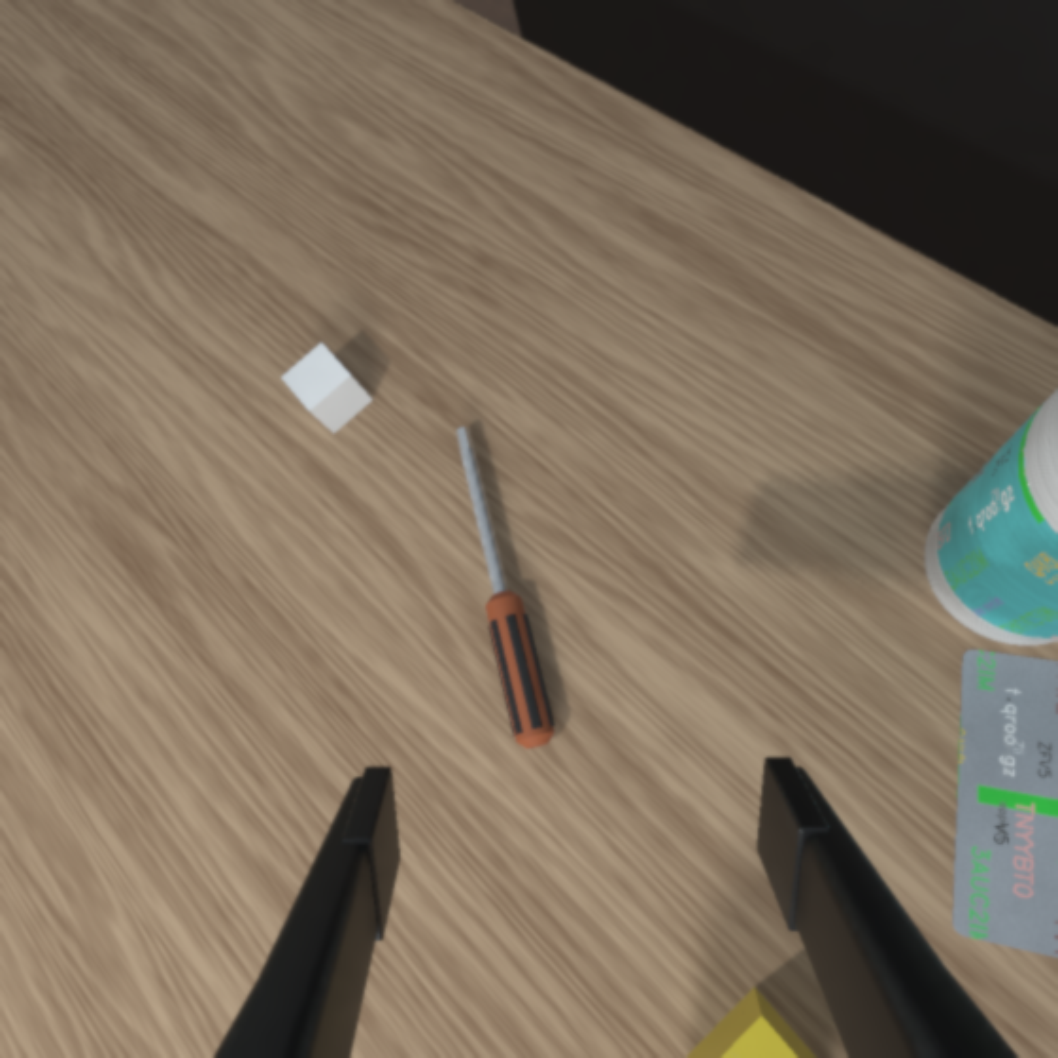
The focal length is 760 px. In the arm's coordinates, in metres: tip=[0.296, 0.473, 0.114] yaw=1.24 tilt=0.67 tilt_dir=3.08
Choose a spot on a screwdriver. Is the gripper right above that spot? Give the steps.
Screwdriver: pixel (509, 626)
Going straight down, the gripper lands at: (635, 788)
Offset right in the picture ≈ -0.040 m
Offset up in the picture ≈ 0.055 m
Picture right, in the arm's axes = (cos(yaw), sin(yaw)) = (cos(1.24), sin(1.24)) = (0.325, 0.946)
Picture up, in the arm's axes = (-sin(yaw), cos(yaw)) = (-0.946, 0.325)
Move = offset right · picture right + offset up · picture up = -0.040 · (0.325, 0.946) + 0.055 · (-0.946, 0.325) = (-0.065, -0.020) m
Goal = tip + move = (0.296, 0.473) + (-0.065, -0.020) = (0.231, 0.453) m
Length of the move = √((-0.065)² + (-0.020)²) = 0.068 m
Lined up (within 0.02 m)? 0.068 ≥ 0.02, so no
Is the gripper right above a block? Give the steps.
Block: pixel (325, 388)
Going straight down, the gripper lands at: (635, 788)
Offset right in the picture ≈ -0.113 m
Offset up in the picture ≈ 0.155 m
Picture right, in the arm's axes = (cos(yaw), sin(yaw)) = (cos(1.24), sin(1.24)) = (0.325, 0.946)
Picture up, in the arm's axes = (-sin(yaw), cos(yaw)) = (-0.946, 0.325)
Move = offset right · picture right + offset up · picture up = -0.113 · (0.325, 0.946) + 0.155 · (-0.946, 0.325) = (-0.183, -0.057) m
Goal = tip + move = (0.296, 0.473) + (-0.183, -0.057) = (0.113, 0.416) m
Length of the move = √((-0.183)² + (-0.057)²) = 0.192 m
Lined up (within 0.02 m)? 0.192 ≥ 0.02, so no
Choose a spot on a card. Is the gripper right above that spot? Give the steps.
Card: pixel (1007, 802)
Going straight down, the gripper lands at: (635, 788)
Offset right in the picture ≈ 0.113 m
Offset up in the picture ≈ -0.006 m
Picture right, in the arm's axes = (cos(yaw), sin(yaw)) = (cos(1.24), sin(1.24)) = (0.325, 0.946)
Picture up, in the arm's axes = (-sin(yaw), cos(yaw)) = (-0.946, 0.325)
Move = offset right · picture right + offset up · picture up = 0.113 · (0.325, 0.946) + (-0.006) · (-0.946, 0.325) = (0.042, 0.105) m
Goal = tip + move = (0.296, 0.473) + (0.042, 0.105) = (0.338, 0.578) m
Length of the move = √(0.042² + 0.105²) = 0.113 m
Lined up (within 0.02 m)? 0.113 ≥ 0.02, so no
